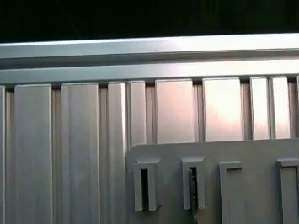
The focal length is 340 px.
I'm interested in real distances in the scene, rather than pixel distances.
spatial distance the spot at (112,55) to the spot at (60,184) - 11.5 centimeters
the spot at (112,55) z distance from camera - 28.6 centimeters
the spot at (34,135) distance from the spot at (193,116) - 13.2 centimeters
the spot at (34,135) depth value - 28.6 centimeters
